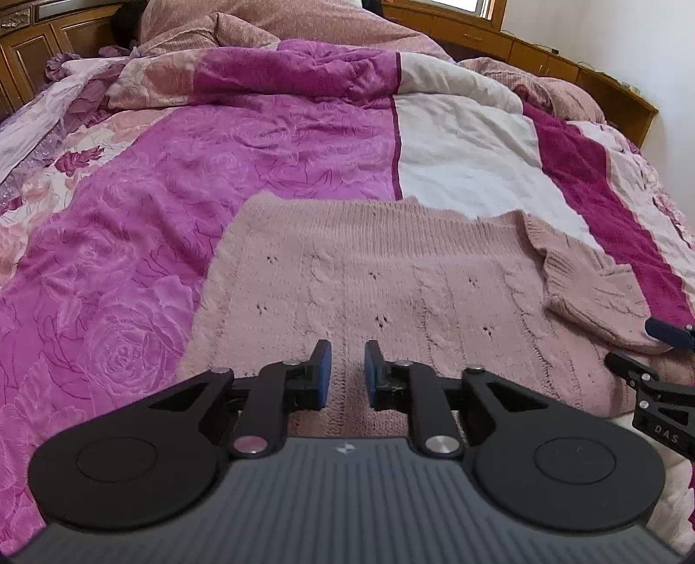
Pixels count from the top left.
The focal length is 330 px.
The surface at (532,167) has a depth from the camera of 49.5 cm.
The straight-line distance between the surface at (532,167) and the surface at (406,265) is 41.8 cm.
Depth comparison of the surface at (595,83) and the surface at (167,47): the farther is the surface at (595,83).
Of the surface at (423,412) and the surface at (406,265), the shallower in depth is the surface at (423,412).
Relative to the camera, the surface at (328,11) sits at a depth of 77.5 cm.
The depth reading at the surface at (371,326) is 20.1 cm.
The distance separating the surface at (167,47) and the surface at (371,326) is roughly 85.7 cm.
